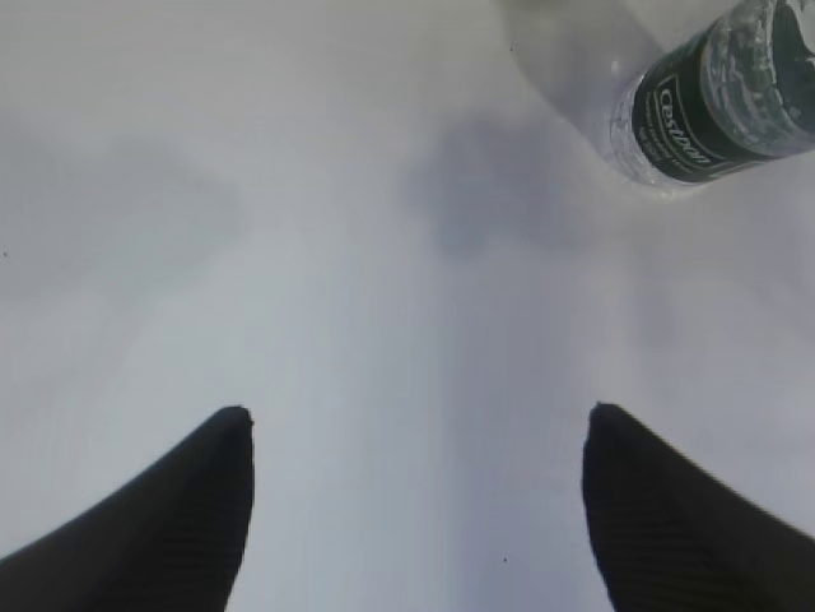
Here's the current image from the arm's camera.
How far is the fingertip position from the bottle in centimeters?

17.0 cm.

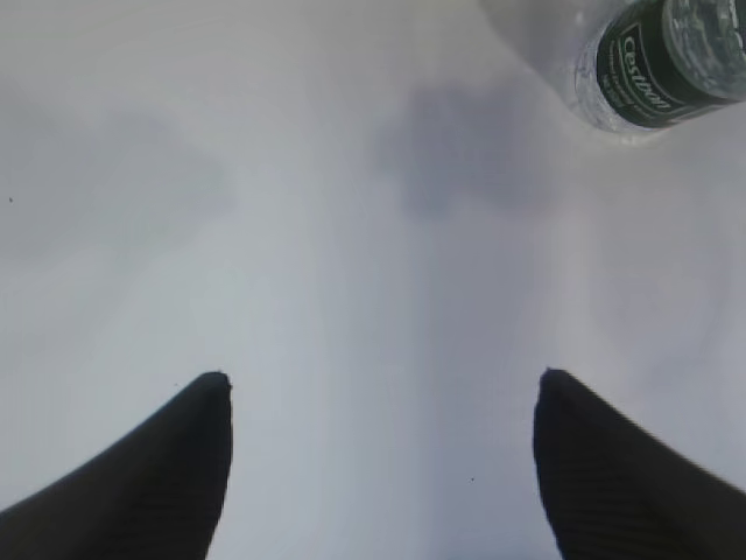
How far is the fingertip position from the bottle in centimeters?

17.9 cm.

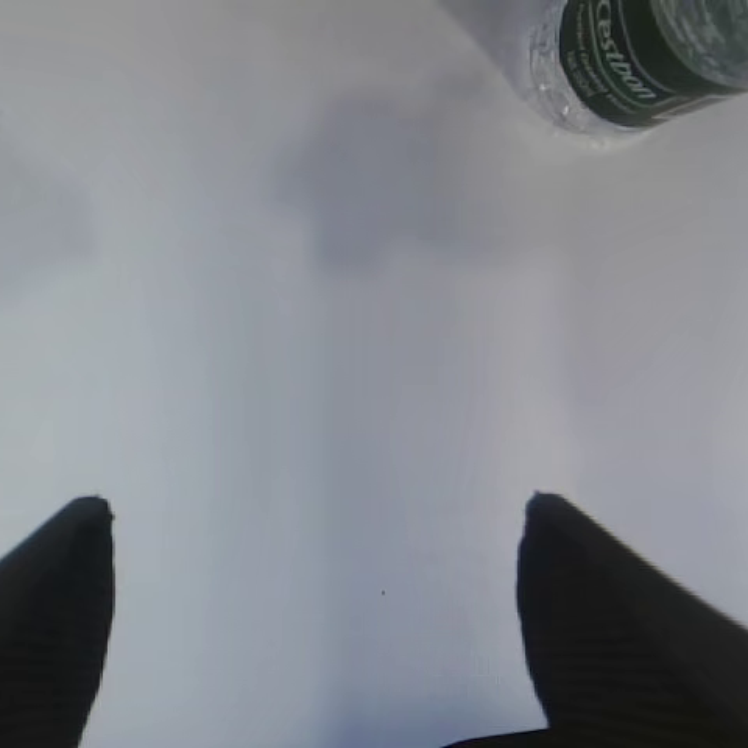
How far is the fingertip position from the bottle in centimeters?

18.5 cm.

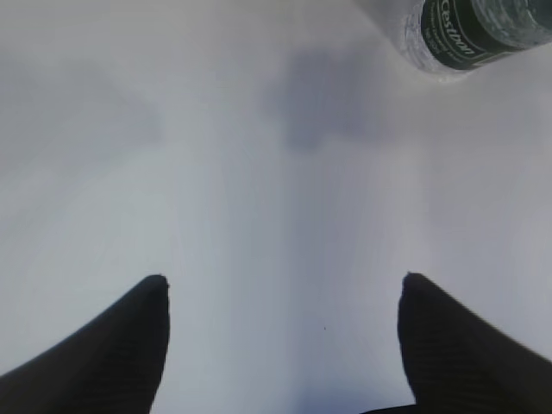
How far is the fingertip position from the bottle in centimeters?

19.7 cm.

